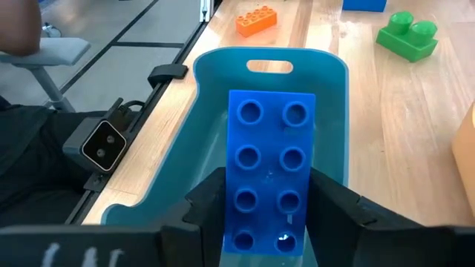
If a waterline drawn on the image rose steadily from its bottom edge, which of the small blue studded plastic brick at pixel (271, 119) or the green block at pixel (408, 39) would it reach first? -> the small blue studded plastic brick
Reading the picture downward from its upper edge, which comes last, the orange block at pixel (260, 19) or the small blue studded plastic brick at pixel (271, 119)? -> the small blue studded plastic brick
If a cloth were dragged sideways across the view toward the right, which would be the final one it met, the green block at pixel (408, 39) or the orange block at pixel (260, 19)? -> the green block
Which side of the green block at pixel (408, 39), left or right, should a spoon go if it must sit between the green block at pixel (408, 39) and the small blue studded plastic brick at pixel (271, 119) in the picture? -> left
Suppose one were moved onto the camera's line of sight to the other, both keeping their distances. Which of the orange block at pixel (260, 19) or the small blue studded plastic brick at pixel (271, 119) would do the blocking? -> the small blue studded plastic brick
